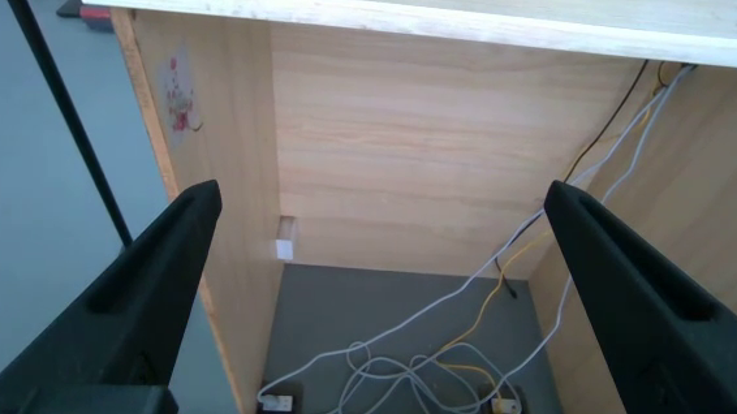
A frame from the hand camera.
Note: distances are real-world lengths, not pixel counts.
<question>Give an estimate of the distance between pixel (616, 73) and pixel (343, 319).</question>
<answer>Around 84.2 centimetres.</answer>
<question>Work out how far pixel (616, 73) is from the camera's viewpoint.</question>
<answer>I'd estimate 85.2 centimetres.</answer>
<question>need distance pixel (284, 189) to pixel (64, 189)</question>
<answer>Somewhere around 83.9 centimetres.</answer>
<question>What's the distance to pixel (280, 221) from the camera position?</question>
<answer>Maybe 111.2 centimetres.</answer>
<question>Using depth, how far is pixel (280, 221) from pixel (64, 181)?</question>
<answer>I get 83.1 centimetres.</answer>
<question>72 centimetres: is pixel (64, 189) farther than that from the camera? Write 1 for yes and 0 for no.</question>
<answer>1</answer>
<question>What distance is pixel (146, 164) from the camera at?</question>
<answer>That's 150.3 centimetres.</answer>
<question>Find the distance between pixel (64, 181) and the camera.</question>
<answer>Somewhere near 140.2 centimetres.</answer>
